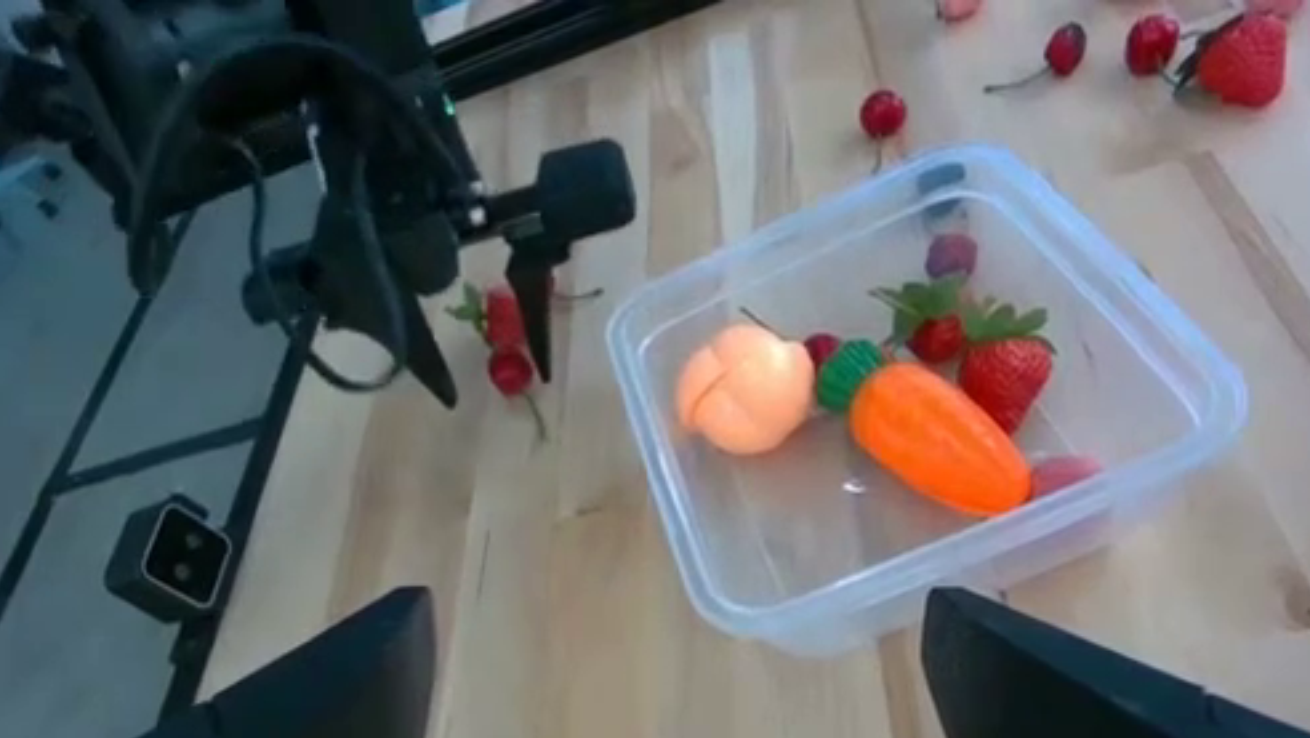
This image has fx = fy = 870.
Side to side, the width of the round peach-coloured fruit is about 5 centimetres.
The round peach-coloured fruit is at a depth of 34 centimetres.
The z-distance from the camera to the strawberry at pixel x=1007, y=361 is 32 centimetres.
